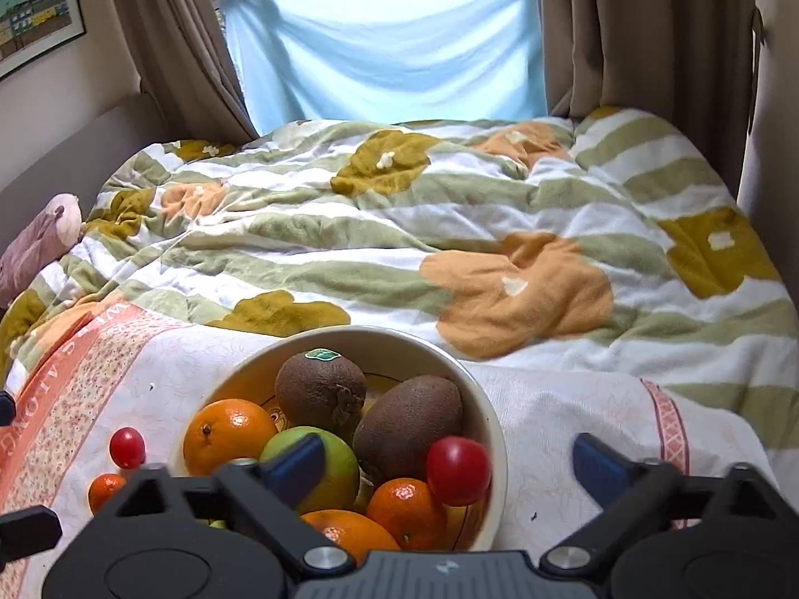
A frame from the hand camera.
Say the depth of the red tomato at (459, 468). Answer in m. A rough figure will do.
Somewhere near 0.18 meters.

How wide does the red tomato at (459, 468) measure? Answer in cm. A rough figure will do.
About 3 centimeters across.

